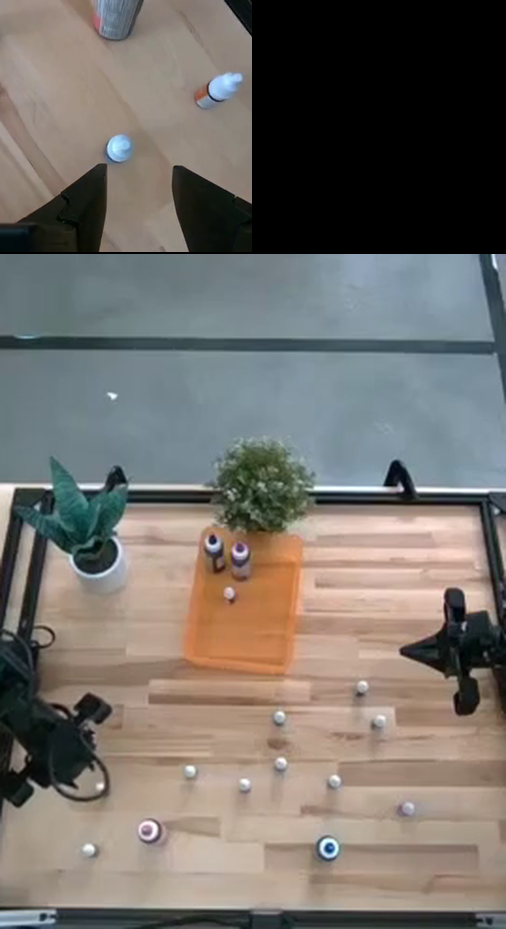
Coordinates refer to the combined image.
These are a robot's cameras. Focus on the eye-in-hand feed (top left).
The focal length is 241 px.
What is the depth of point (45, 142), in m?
0.19
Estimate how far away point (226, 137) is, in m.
0.21
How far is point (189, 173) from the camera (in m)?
0.09
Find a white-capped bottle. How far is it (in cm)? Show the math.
Pixel: (119, 149)
Edge pixels: (118, 134), (118, 162)
Apparent span = 162 - 134 = 28 px
Physical span ≈ 1.9 cm
Distance = focal length · physical span / apparent span = 241 · 1.9 / 28 = 16.4 cm
